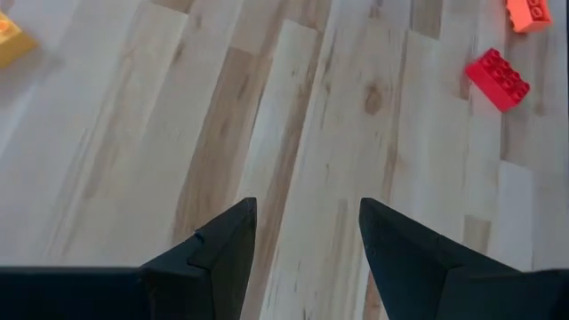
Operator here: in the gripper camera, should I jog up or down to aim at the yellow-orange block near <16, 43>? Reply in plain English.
It's up.

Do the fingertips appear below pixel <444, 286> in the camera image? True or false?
False.

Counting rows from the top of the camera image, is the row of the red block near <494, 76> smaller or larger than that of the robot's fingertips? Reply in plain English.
The row number is smaller for the red block near <494, 76>.

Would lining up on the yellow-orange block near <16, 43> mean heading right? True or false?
False.

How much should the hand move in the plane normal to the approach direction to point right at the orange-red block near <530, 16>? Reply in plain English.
To center the orange-red block near <530, 16> on the tool axis, the gripper moves 28.0 cm right and 10.3 cm up.

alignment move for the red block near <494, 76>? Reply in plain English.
21.8 cm right and 3.7 cm up in the gripper's frame.

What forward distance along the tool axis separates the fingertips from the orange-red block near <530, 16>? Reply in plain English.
About 28.4 cm along the axis.

